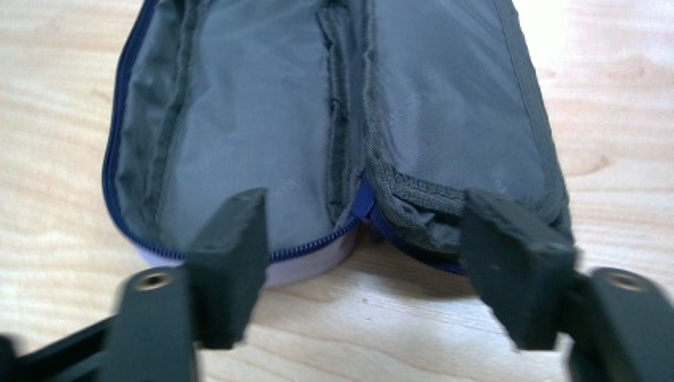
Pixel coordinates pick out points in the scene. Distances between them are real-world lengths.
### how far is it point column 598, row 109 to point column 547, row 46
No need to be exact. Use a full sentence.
A straight line from point column 598, row 109 to point column 547, row 46 would be 2 inches long.

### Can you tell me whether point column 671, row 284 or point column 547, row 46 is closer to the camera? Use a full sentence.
Between point column 547, row 46 and point column 671, row 284, the nearer to the camera turns out to be point column 671, row 284.

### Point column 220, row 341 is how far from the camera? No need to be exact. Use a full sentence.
The range from the camera to point column 220, row 341 is 3 inches.

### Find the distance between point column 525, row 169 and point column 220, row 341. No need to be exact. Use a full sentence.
Measured point to point, point column 525, row 169 and point column 220, row 341 are 4 inches apart.

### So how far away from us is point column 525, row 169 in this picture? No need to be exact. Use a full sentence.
Along the camera's viewing axis, point column 525, row 169 is 5 inches out.

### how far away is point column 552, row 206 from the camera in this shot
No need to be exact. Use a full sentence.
The distance from the camera to point column 552, row 206 is 4 inches.

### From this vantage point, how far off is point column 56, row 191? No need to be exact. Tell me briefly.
Point column 56, row 191 sits 8 inches from the camera.

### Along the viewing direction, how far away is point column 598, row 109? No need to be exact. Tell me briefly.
Point column 598, row 109 sits 7 inches from the camera.

